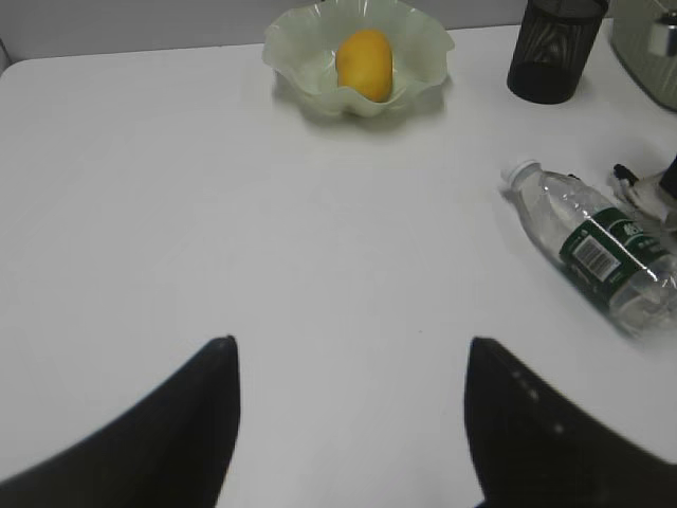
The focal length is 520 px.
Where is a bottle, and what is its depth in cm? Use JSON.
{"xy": [621, 265], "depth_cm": 38.4}
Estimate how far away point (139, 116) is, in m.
0.569
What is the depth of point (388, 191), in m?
0.496
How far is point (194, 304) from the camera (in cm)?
40.8
